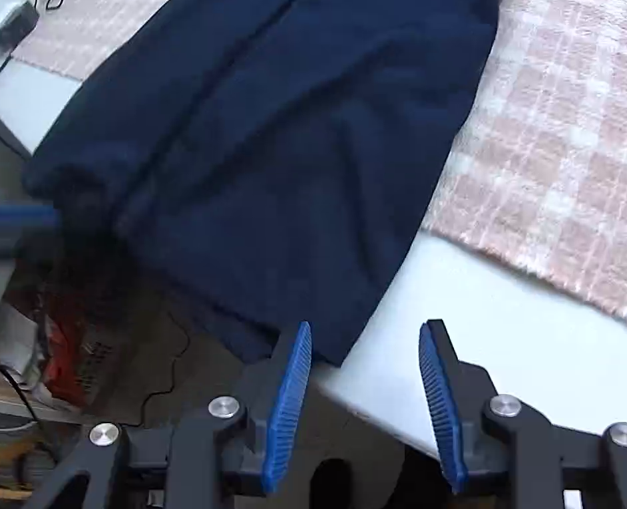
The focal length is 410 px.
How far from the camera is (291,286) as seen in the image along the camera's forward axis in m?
0.158

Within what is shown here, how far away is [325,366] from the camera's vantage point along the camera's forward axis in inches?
5.85

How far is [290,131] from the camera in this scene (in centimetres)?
17.9

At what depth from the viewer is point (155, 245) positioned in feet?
0.598

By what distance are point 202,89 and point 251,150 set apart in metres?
0.054

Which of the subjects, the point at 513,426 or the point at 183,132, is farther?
the point at 183,132

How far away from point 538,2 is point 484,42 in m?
0.054

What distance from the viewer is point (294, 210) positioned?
0.168m

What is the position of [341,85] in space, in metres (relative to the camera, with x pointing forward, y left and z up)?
(0.178, -0.012, 0.078)

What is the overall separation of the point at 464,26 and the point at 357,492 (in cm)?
92.4

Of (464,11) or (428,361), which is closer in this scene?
(428,361)

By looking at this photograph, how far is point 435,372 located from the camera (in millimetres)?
90

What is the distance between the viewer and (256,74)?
0.194 metres

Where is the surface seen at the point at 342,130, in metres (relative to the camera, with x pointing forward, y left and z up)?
(0.172, -0.012, 0.054)

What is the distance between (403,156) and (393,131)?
1.3 cm

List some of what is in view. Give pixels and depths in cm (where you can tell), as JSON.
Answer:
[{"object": "pink checked blanket", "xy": [594, 111]}, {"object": "white table", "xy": [562, 367]}, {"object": "trousers", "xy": [329, 44], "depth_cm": 18.7}]

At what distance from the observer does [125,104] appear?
0.681 ft
